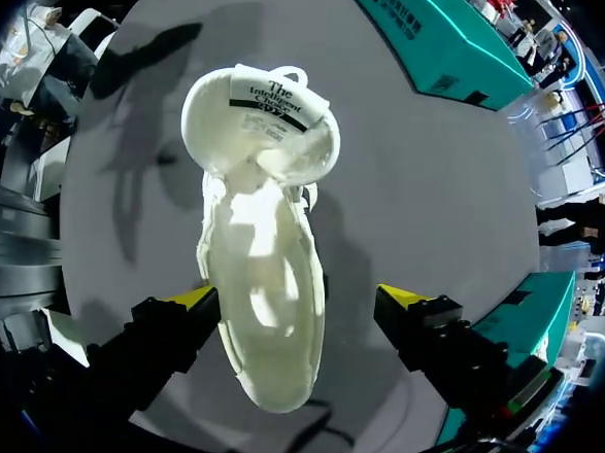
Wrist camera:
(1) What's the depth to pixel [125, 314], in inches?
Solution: About 7.6 inches from the camera.
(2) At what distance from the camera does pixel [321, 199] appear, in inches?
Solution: Depth: 9.3 inches.
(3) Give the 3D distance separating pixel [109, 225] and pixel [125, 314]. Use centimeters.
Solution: Around 11.6 centimeters, point to point.
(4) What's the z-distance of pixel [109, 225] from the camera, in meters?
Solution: Somewhere near 0.200 meters.
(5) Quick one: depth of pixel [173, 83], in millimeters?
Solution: 226 millimeters or so.
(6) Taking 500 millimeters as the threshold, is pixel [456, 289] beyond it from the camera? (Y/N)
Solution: N
